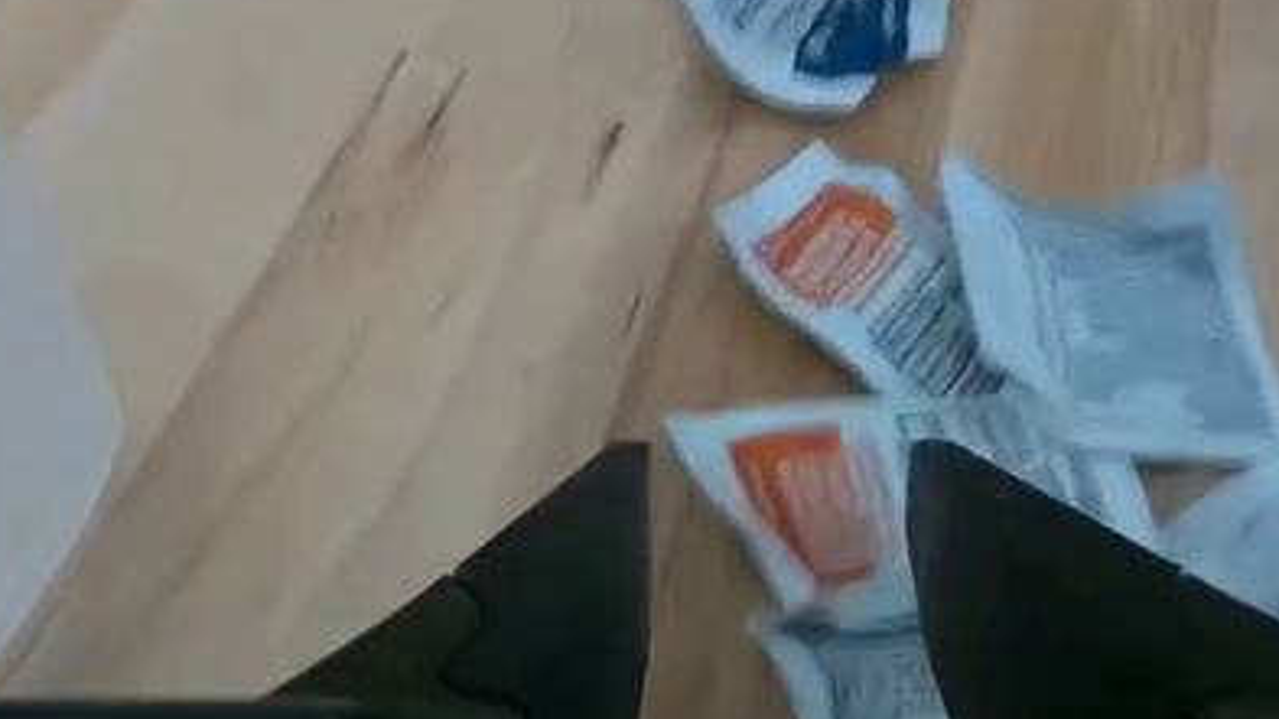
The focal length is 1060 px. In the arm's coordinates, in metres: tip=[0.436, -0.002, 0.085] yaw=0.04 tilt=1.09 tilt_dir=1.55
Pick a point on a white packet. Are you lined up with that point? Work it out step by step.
White packet: at (1108, 291)
Where the gripper would land if lowered vertically: (751, 602)
Offset right in the image ≈ 0.052 m
Offset up in the image ≈ 0.046 m
Image right, in the arm's axes = (cos(yaw), sin(yaw)) = (cos(0.04), sin(0.04)) = (0.999, 0.040)
Image up, in the arm's axes = (-sin(yaw), cos(yaw)) = (-0.040, 0.999)
Move = offset right × image right + offset up × image up = 0.052 × (0.999, 0.040) + 0.046 × (-0.040, 0.999) = (0.050, 0.048) m
New position = tip + move = (0.436, -0.002) + (0.050, 0.048) = (0.486, 0.046) m
Length of the move = √(0.050² + 0.048²) = 0.069 m
Lined up (within 0.02 m)? 0.069 ≥ 0.02, so no
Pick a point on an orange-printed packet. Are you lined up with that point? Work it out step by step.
Orange-printed packet: at (838, 248)
Where the gripper would land if lowered vertically: (751, 602)
Offset right in the image ≈ 0.012 m
Offset up in the image ≈ 0.050 m
Image right, in the arm's axes = (cos(yaw), sin(yaw)) = (cos(0.04), sin(0.04)) = (0.999, 0.040)
Image up, in the arm's axes = (-sin(yaw), cos(yaw)) = (-0.040, 0.999)
Move = offset right × image right + offset up × image up = 0.012 × (0.999, 0.040) + 0.050 × (-0.040, 0.999) = (0.010, 0.050) m
New position = tip + move = (0.436, -0.002) + (0.010, 0.050) = (0.446, 0.048) m
Length of the move = √(0.010² + 0.050²) = 0.051 m
Lined up (within 0.02 m)? 0.051 ≥ 0.02, so no
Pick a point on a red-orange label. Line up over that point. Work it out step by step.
Red-orange label: at (818, 483)
Where the gripper would land if lowered vertically: (751, 602)
Offset right in the image ≈ 0.009 m
Offset up in the image ≈ 0.016 m
Image right, in the arm's axes = (cos(yaw), sin(yaw)) = (cos(0.04), sin(0.04)) = (0.999, 0.040)
Image up, in the arm's axes = (-sin(yaw), cos(yaw)) = (-0.040, 0.999)
Move = offset right × image right + offset up × image up = 0.009 × (0.999, 0.040) + 0.016 × (-0.040, 0.999) = (0.008, 0.016) m
New position = tip + move = (0.436, -0.002) + (0.008, 0.016) = (0.444, 0.014) m
Length of the move = √(0.008² + 0.016²) = 0.018 m
Lined up before the move (within 0.02 m)? 0.018 < 0.02, so yes
